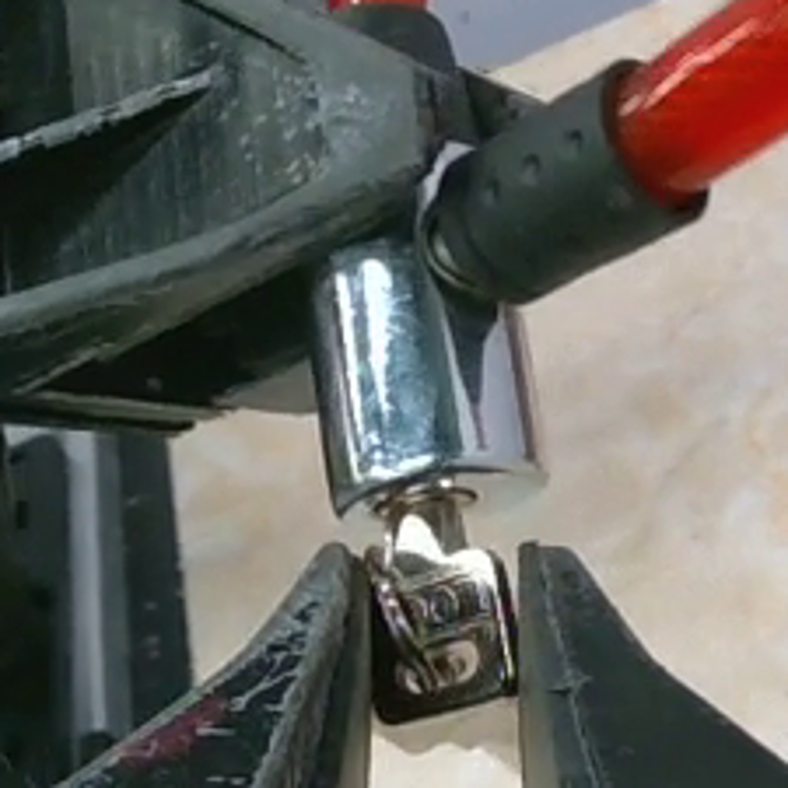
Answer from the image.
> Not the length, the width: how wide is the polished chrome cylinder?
2 cm.
